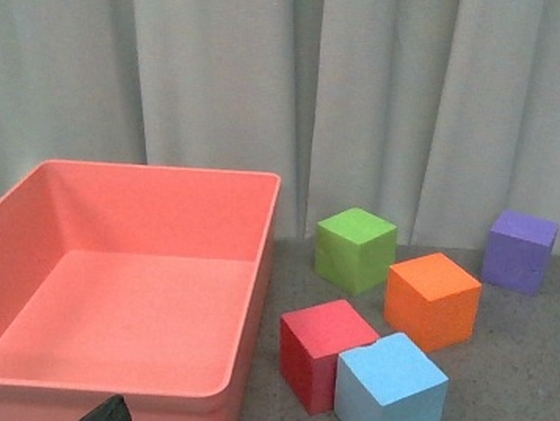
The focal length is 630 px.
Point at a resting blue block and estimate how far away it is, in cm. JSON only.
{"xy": [389, 387], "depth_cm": 43.0}
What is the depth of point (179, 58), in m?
0.628
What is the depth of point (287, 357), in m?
0.501
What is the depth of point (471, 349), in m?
0.574
